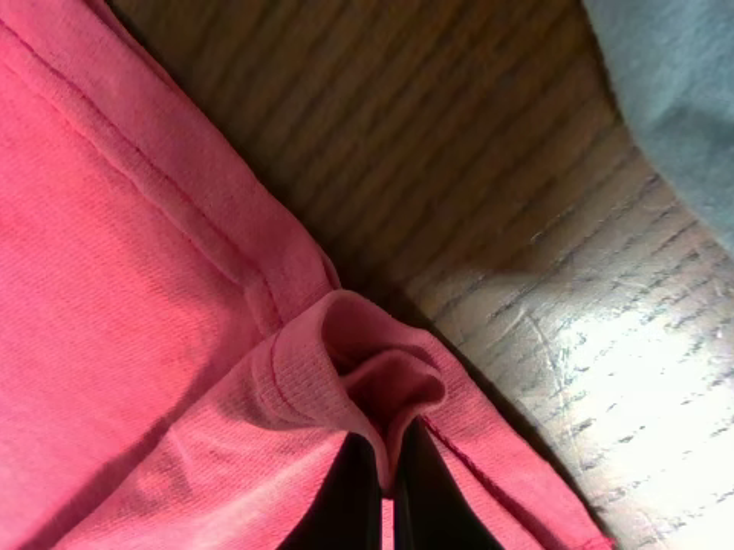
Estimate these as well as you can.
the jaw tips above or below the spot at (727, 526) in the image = above
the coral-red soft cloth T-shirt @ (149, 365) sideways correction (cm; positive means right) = -5.0
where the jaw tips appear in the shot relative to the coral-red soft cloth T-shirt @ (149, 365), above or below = below
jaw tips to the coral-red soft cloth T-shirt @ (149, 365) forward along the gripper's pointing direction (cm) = 1.5
